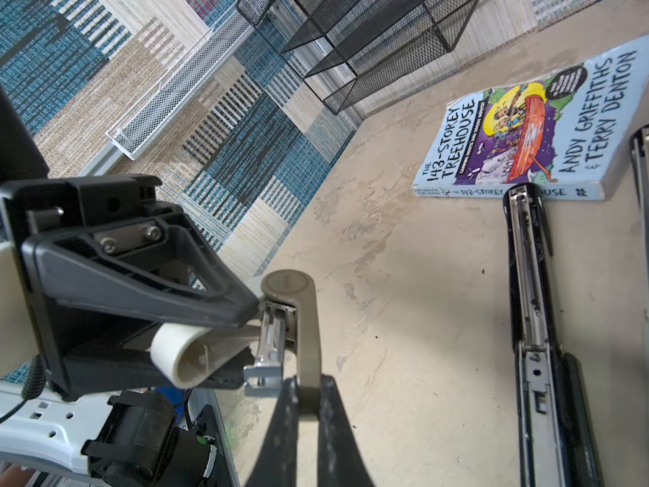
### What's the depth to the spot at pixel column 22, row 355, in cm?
11.3 cm

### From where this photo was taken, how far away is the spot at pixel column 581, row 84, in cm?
26.7 cm

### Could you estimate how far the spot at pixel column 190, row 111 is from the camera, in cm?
61.4 cm

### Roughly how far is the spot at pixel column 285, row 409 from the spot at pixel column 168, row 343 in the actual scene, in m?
0.049 m

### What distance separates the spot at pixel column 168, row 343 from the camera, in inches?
3.7 in

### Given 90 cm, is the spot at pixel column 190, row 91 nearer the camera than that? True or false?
True

